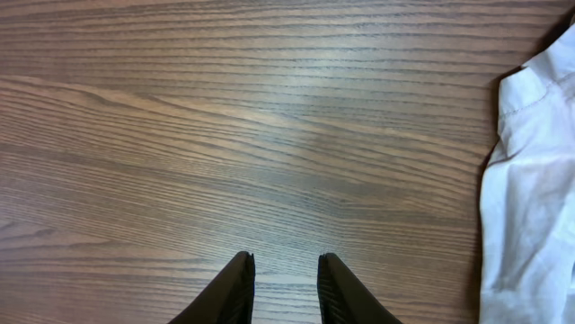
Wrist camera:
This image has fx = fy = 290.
**Is the cream garment at (x=527, y=189) less than 4.8 inches from the gripper's fingertips?**
No.

